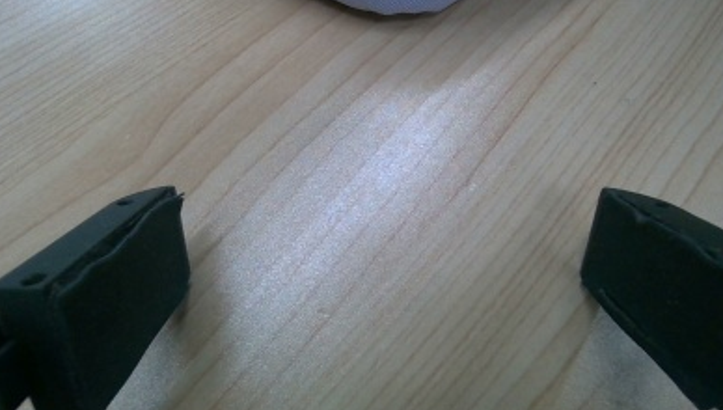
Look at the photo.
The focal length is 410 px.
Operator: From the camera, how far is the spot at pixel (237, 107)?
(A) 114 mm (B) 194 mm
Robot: A
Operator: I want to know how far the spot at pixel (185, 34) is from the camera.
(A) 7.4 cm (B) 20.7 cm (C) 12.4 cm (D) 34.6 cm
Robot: C
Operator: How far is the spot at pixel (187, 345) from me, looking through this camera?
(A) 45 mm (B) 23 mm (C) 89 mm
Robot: C
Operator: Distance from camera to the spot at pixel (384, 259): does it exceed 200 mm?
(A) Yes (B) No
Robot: B
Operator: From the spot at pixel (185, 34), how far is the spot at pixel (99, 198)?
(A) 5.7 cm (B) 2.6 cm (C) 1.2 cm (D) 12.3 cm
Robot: A
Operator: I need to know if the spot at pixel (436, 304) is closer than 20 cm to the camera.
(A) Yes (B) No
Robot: A
